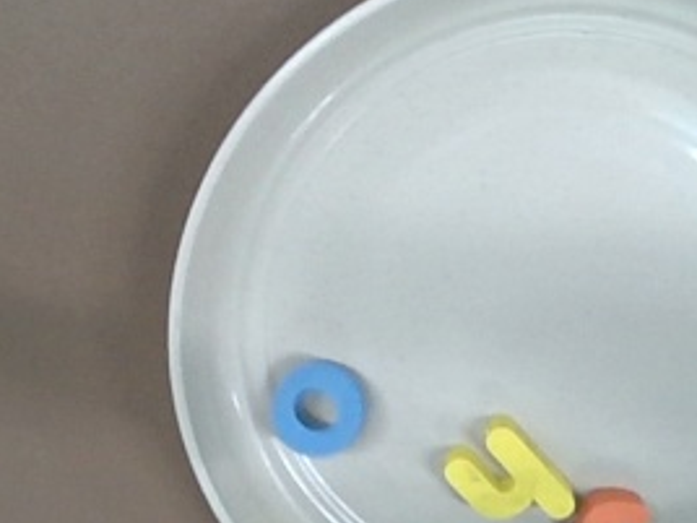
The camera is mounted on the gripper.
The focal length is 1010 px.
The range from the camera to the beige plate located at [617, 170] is 0.253 metres.
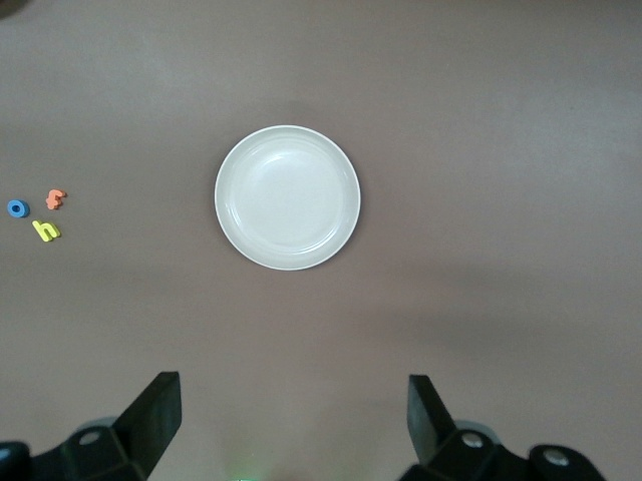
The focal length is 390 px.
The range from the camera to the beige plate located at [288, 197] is 0.551 metres.
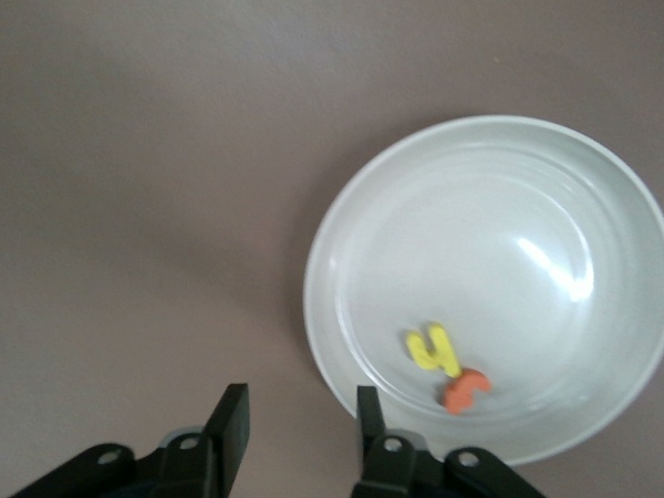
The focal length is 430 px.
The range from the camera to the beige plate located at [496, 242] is 0.246 metres.
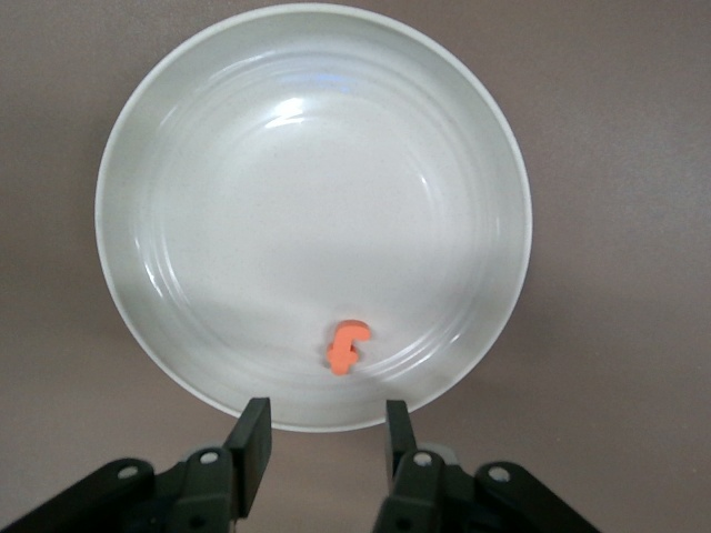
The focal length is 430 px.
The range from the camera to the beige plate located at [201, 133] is 0.198 metres.
